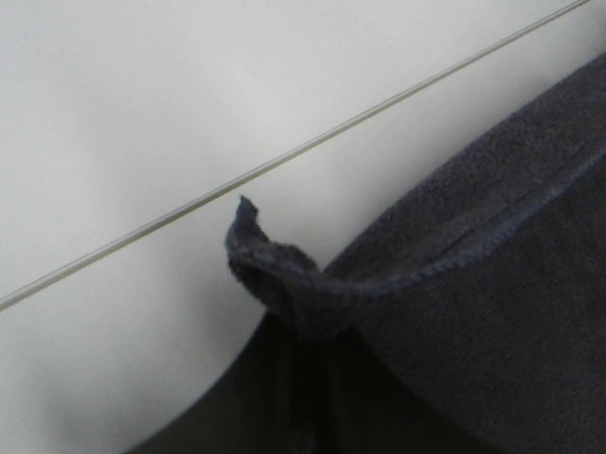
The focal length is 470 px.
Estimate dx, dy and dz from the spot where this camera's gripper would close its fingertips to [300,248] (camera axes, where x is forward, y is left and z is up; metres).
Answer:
(0.078, 0.000, 0.014)

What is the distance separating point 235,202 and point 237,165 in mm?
18

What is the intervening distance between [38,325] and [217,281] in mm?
68

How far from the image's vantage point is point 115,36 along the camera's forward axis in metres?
0.23

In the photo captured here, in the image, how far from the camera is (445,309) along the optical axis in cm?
19.3

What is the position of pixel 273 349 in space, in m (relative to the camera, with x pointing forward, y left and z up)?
(0.089, 0.005, -0.027)

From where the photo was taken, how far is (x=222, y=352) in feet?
0.58

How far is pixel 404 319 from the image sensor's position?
0.621 ft

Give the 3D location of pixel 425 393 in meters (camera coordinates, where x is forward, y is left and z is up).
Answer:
(0.180, -0.047, -0.072)

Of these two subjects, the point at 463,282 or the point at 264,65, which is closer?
the point at 463,282

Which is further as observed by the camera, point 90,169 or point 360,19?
point 360,19

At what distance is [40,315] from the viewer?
0.18m

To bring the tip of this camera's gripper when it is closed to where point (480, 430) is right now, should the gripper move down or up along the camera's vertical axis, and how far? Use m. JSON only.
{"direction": "down", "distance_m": 0.053}

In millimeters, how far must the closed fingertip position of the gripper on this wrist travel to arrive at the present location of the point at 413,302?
86

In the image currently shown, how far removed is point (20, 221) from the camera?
19.4 cm

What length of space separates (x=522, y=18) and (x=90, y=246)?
0.821 ft

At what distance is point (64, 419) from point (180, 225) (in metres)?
0.08

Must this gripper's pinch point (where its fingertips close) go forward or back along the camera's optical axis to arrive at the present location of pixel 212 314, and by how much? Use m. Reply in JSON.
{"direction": "forward", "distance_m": 0.063}

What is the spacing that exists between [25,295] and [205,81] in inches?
4.79

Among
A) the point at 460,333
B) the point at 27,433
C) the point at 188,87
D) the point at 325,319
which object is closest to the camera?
the point at 325,319

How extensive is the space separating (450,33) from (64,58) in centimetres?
19.7

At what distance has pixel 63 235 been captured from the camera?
0.19 meters

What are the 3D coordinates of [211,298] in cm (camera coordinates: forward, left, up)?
(18.7, 3.6, -3.7)

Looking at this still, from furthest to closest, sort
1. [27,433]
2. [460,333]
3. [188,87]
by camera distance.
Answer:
[188,87] > [460,333] > [27,433]

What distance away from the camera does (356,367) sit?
83 millimetres

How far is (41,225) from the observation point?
0.635ft
